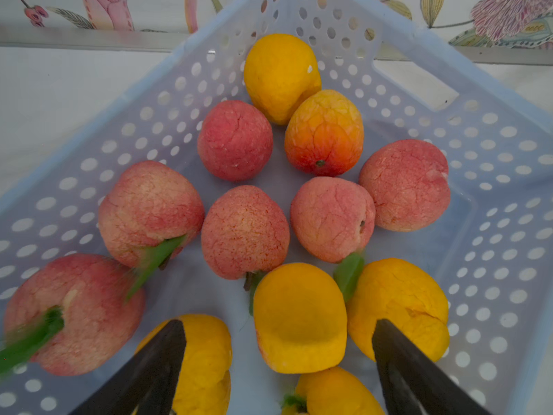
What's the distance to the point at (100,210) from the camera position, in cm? Approximately 14.1 cm.
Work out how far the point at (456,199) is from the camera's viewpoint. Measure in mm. Approximately 209 mm.
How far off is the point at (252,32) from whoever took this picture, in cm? Approximately 17.9 cm.
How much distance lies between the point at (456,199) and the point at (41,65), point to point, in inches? Approximately 16.5 in.
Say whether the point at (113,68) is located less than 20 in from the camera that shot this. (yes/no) Yes.
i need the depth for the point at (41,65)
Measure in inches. Approximately 9.1 in.
